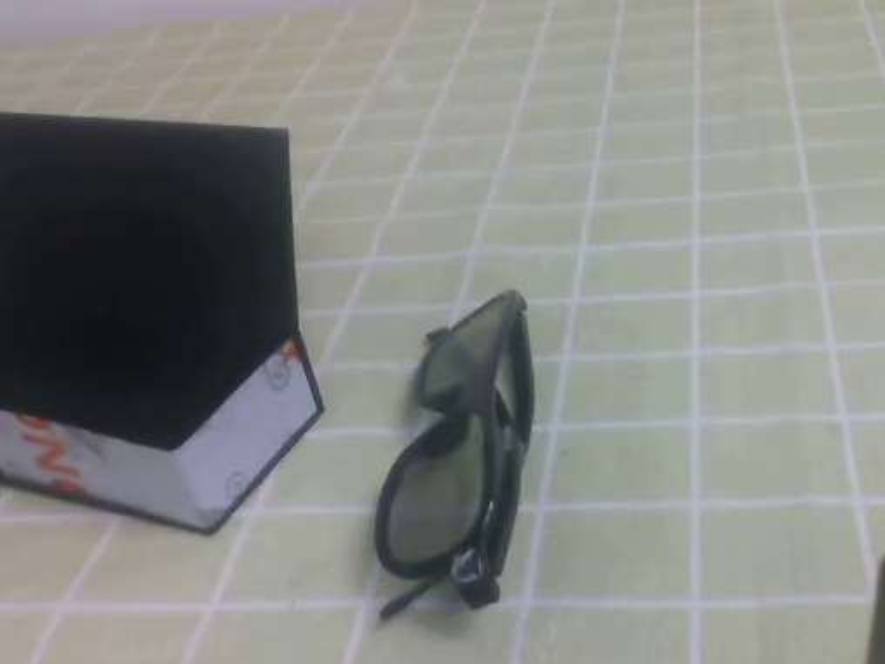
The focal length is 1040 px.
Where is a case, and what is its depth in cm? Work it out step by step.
Position in the image: (147, 297)
Edge pixels: (162, 122), (162, 520)
Apparent size = 520 - 122 = 398 px
Real size: about 13.0 cm
Depth = focal length * real size / apparent size = 1040 * 13.0 / 398 = 34.0 cm
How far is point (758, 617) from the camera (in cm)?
28.7
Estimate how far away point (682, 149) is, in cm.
50.1
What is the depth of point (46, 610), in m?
0.323
